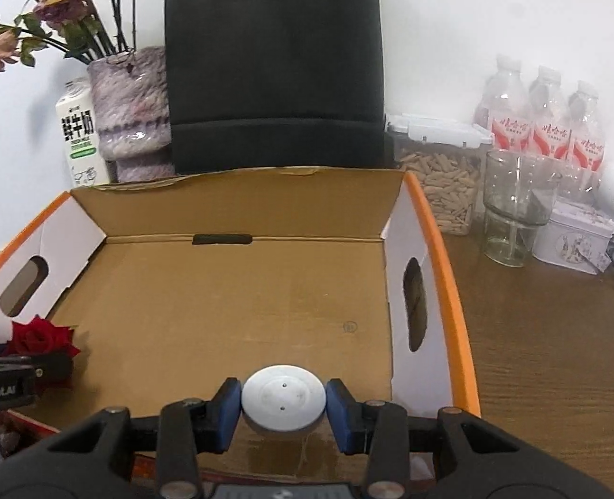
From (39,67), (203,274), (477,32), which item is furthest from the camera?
(39,67)

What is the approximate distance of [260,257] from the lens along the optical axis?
0.31m

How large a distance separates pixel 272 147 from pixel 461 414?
0.36 m

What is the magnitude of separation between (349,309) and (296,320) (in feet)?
0.13

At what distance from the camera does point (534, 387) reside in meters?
0.20

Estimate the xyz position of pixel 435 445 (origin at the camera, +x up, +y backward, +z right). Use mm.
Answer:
(-51, -79, 36)

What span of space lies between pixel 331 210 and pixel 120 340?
8.16 inches

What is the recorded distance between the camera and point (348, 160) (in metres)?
0.37

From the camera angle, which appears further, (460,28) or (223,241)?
(460,28)

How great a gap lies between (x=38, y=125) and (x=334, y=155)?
0.65m

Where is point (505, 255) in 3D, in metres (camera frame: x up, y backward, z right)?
(0.001, -0.336, 0.213)

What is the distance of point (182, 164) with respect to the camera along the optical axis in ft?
1.37

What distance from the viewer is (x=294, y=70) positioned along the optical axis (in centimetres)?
34.3

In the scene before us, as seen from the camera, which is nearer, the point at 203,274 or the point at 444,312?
the point at 444,312

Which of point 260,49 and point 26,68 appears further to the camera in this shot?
point 26,68

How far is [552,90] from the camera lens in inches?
13.57

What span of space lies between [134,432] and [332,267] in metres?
0.23

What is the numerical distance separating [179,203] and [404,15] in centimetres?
36.5

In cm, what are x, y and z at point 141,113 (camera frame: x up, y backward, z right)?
(18.3, -39.6, -20.7)

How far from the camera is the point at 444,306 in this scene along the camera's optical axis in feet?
0.55

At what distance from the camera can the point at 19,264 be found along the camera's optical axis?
233mm

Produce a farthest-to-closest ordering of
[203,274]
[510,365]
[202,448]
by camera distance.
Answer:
[203,274]
[510,365]
[202,448]

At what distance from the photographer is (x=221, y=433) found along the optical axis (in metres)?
0.09
